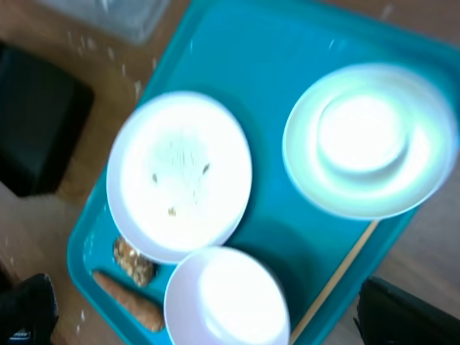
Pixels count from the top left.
In the pointing direction, the distance still to close between the jaws and the white bowl at (x=179, y=177) is 25.3 cm.
The arm's lateral step to align the jaws with the white bowl at (x=179, y=177) is 3.1 cm to the left.
